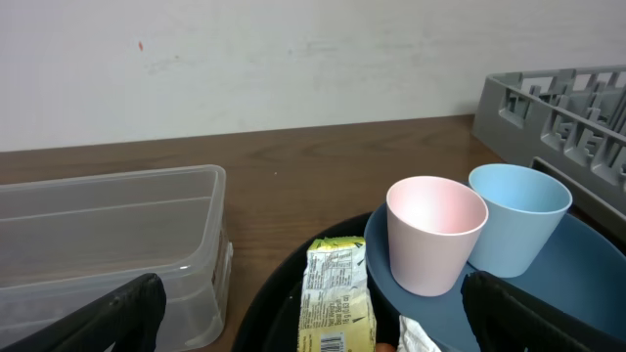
Along the gripper's pointing direction, how far is the fingertip plane from the round tray @ column 574, row 277? Roughly is fine. Reply in plain English.
Depth-wise, along the approach, the round tray @ column 574, row 277 lies in front of the fingers by 0.13 m.
Quick check: fingertips to the pink cup, along the approach axis, how far? Roughly is fine. Reply in plain English.
For the fingertips to be even with the pink cup, the arm must advance 0.17 m.
Compute the lateral displacement of the pink cup from the center of the fingertips. Roughly is fine. Reply in plain English.
The side-to-side move that centers the gripper on the pink cup is 0.11 m right.
left or right to line up w/ the round tray @ column 574, row 277? Reply in plain English.
In this image, the round tray @ column 574, row 277 sits on the gripper's right.
